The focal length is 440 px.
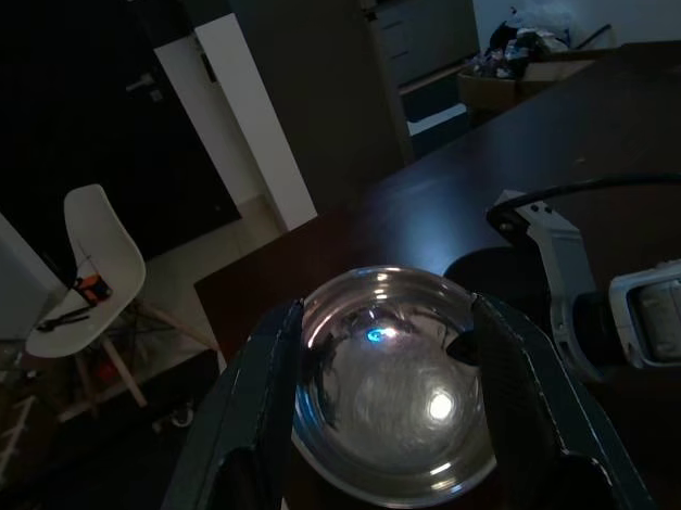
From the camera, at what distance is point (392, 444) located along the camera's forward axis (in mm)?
318

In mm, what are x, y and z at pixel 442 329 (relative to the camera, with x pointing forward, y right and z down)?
(361, 84, 61)

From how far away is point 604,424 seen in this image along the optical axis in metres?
0.068

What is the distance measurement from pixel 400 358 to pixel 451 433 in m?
0.070

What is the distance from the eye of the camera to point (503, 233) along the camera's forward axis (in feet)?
1.071

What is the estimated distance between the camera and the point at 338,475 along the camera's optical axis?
29.8 cm

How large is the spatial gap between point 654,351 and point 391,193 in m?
0.452

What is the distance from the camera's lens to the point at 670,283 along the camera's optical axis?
0.761 ft

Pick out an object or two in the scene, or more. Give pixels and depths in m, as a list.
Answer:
- bowl (393, 385): 0.346 m

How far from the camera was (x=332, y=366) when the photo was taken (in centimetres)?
36.6

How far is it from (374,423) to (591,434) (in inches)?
11.19

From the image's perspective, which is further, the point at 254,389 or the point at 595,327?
the point at 595,327

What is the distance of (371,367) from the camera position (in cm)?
36.0

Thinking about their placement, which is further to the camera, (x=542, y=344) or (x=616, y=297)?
(x=616, y=297)

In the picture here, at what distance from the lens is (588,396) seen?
7.1cm

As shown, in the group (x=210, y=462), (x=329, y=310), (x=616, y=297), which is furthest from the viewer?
(x=329, y=310)

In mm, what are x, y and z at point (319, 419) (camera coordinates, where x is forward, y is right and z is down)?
(341, -16, 127)

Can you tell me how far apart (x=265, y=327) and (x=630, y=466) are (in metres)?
0.066
